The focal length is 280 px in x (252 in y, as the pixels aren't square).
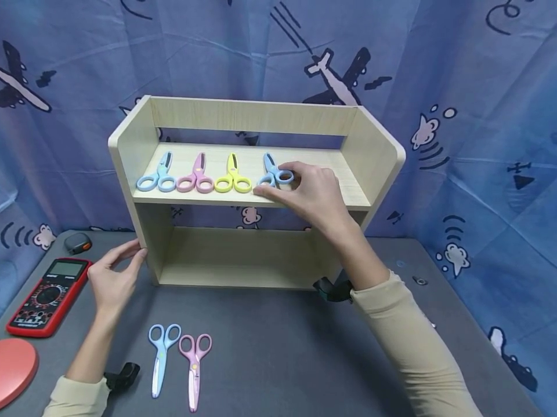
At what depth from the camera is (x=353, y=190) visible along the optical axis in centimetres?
49.1

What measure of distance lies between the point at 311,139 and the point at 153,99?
1.106 feet

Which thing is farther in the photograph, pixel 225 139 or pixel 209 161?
pixel 225 139

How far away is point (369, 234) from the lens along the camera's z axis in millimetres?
810

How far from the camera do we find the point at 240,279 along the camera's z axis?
24.81 inches

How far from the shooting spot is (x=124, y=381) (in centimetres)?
41.7

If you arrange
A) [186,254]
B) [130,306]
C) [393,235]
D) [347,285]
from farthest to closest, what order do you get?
[393,235], [186,254], [130,306], [347,285]

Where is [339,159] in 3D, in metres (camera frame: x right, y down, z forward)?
(0.121, -0.108, 0.579)

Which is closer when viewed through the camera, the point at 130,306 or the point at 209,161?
the point at 209,161

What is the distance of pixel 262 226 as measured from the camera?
0.784m

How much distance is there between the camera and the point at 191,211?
0.721 meters

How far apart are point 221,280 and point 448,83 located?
64.8 centimetres

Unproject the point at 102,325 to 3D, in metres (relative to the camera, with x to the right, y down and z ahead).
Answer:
(-0.275, 0.205, 0.401)

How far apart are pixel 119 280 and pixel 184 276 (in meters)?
0.189

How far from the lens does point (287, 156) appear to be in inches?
21.98

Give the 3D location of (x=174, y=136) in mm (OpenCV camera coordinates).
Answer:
(-222, -172, 574)

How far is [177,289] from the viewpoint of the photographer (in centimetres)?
59.6

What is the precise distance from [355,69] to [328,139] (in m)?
0.154

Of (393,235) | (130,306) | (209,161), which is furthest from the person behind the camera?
(393,235)

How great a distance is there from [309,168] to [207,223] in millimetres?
435

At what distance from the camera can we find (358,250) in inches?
15.12

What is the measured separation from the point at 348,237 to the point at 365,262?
0.133ft

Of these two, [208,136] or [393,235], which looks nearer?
[208,136]
